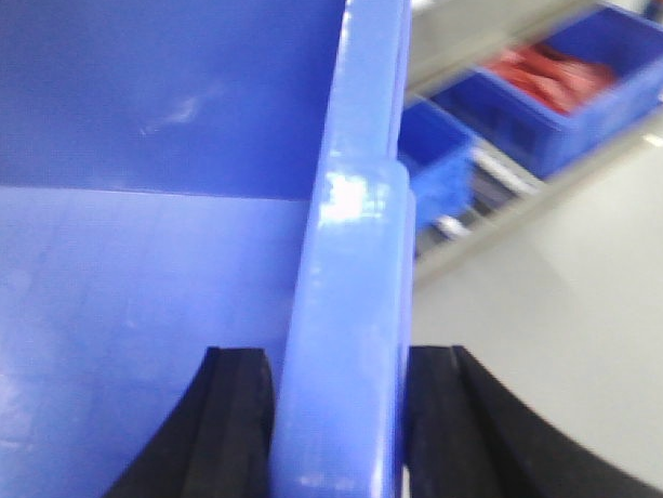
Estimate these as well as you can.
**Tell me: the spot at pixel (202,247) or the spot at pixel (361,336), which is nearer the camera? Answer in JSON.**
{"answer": "spot at pixel (361,336)"}

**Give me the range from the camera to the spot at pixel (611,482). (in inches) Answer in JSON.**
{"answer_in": 2.7}

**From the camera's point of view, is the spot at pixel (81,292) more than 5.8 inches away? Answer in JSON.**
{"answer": true}

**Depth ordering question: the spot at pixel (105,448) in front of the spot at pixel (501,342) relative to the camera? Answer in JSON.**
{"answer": true}

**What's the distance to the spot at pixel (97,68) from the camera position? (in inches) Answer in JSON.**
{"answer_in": 10.3}

